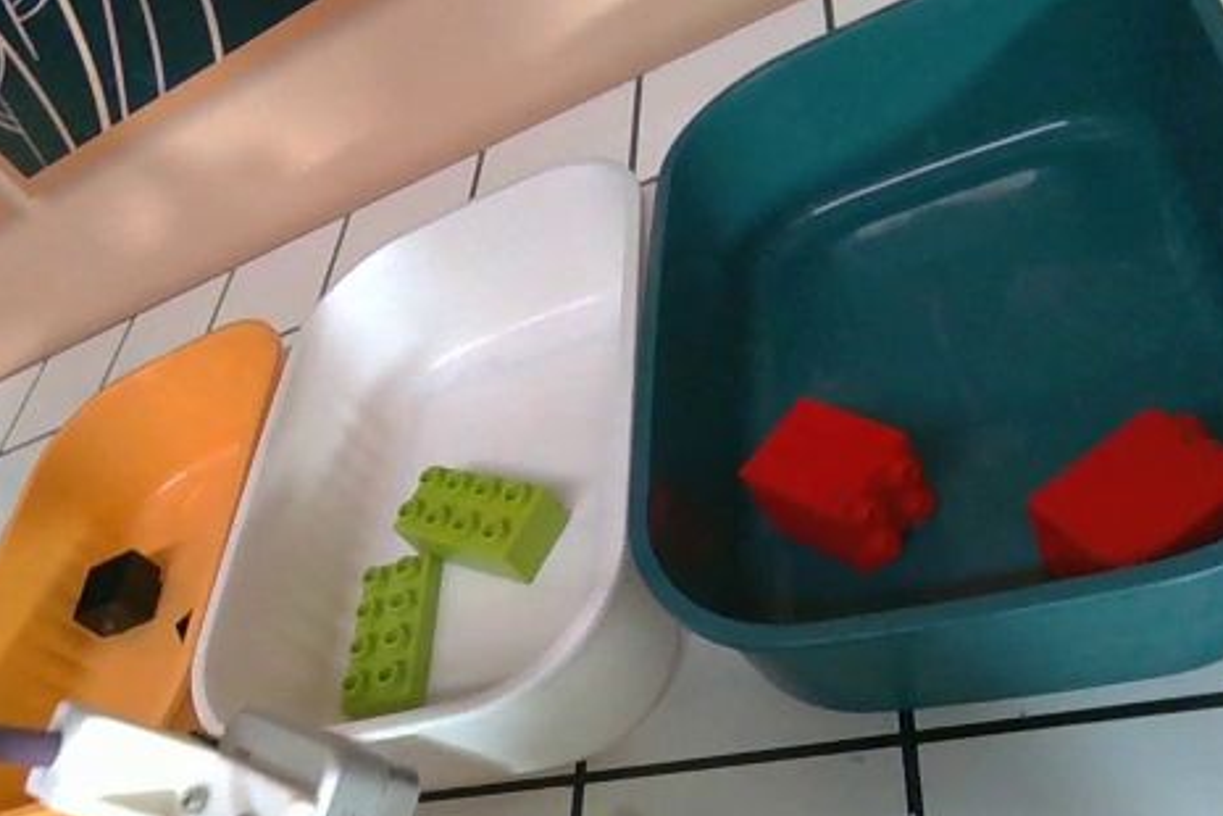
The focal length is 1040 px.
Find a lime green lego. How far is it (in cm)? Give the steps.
Pixel: (493, 525)
Opposite edges: (469, 568), (492, 478)
Size in the image = √((492 - 469)² + (568 - 478)²) = 93 px
Real size ≈ 3.4 cm
Depth = focal length × real size / size in the image = 1040 × 3.4 / 93 = 38.0 cm
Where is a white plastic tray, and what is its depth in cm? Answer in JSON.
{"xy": [477, 346], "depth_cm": 47.4}
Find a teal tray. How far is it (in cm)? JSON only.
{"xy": [1013, 214], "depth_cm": 35.2}
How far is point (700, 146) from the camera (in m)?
0.374
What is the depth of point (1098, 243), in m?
0.327
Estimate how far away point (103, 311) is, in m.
0.757
